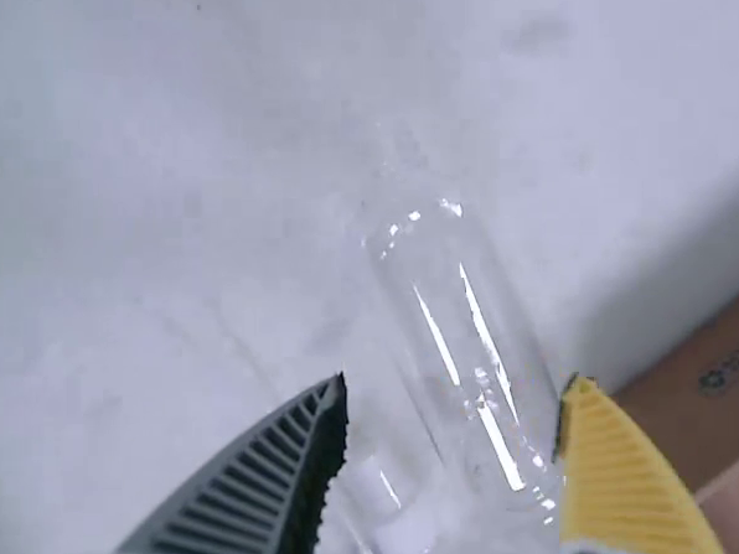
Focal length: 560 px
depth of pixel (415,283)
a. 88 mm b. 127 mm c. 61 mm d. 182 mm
d
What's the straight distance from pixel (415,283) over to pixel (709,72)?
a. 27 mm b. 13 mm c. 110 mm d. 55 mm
c
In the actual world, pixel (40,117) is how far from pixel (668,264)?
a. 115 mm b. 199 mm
b
